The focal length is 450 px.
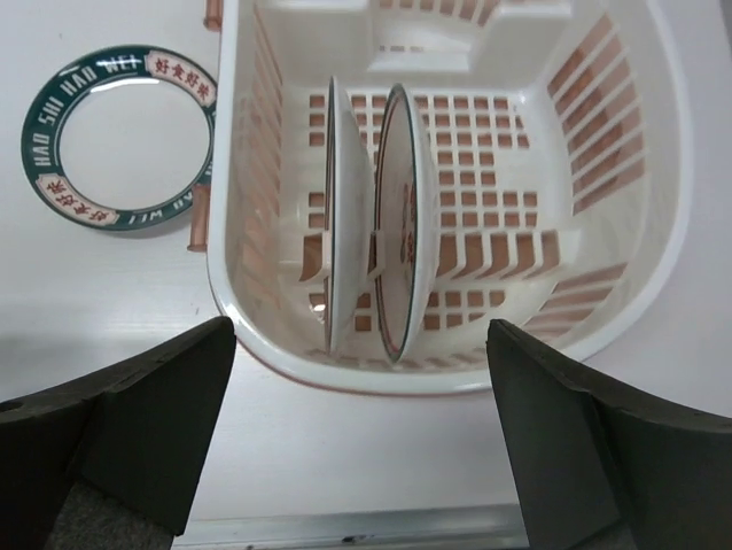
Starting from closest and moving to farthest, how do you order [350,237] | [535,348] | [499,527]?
1. [535,348]
2. [350,237]
3. [499,527]

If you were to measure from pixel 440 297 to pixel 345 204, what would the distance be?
21.9cm

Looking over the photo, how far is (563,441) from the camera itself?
0.088 metres

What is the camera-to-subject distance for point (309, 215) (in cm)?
44.6

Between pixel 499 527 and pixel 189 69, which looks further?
pixel 189 69

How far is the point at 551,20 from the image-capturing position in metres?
0.397

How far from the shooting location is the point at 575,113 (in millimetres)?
428

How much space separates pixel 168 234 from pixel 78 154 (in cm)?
12.3

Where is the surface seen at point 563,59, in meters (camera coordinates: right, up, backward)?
(0.190, 0.208, -0.424)

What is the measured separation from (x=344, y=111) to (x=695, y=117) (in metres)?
0.464

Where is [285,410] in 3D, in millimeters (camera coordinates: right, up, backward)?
(-75, -125, -417)

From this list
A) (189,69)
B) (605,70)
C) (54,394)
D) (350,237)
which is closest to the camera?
(54,394)

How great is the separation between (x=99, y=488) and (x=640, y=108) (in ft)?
1.349

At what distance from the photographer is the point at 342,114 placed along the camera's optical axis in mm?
262

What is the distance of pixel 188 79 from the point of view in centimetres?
46.4

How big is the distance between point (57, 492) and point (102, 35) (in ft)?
1.847

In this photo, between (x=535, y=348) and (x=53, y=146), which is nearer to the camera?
(x=535, y=348)

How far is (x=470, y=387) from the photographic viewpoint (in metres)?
0.269

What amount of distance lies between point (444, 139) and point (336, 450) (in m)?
0.327

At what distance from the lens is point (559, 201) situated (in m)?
0.451

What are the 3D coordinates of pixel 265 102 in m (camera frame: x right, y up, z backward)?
(-0.083, 0.142, -0.372)

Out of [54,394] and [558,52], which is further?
[558,52]

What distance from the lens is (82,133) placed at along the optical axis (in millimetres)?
456
